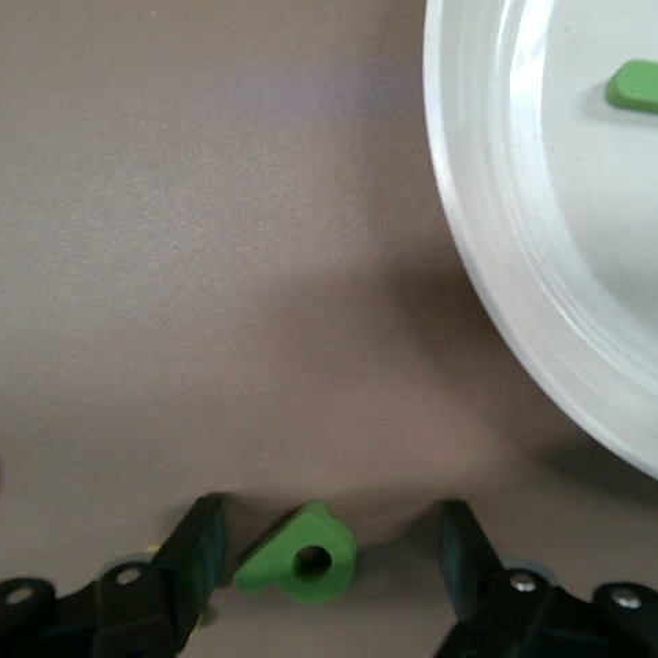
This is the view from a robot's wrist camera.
To line the gripper up with the beige plate @ [505, 274], it needs to move 1.6 inches to the right.
To point right at the beige plate @ [505, 274], the image-frame shift for the gripper is up.
